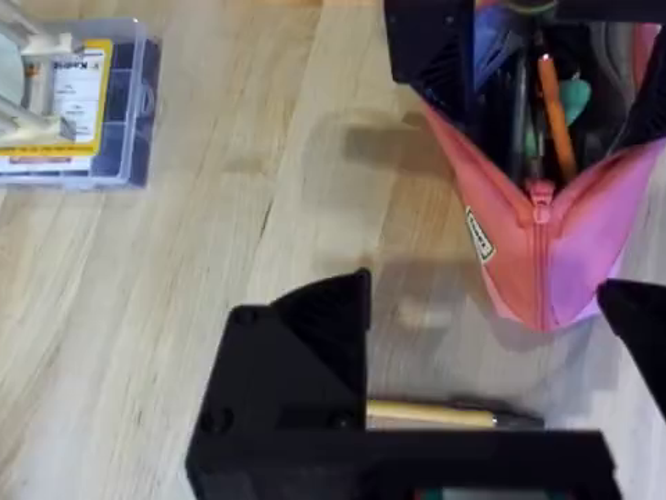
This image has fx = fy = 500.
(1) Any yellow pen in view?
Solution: Yes
